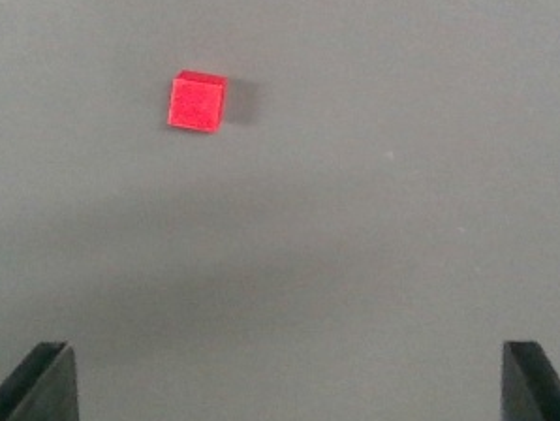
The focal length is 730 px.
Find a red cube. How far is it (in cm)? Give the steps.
Position in the image: (198, 94)
Edges: (192, 128), (200, 74)
Apparent span = sqrt((200 - 192)^2 + (128 - 74)^2) = 55 px
Real span ≈ 4.0 cm
Distance = focal length * real span / apparent span = 730 * 4.0 / 55 = 53.1 cm
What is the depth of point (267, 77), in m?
0.560
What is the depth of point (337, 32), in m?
0.555
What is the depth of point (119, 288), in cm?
58.9
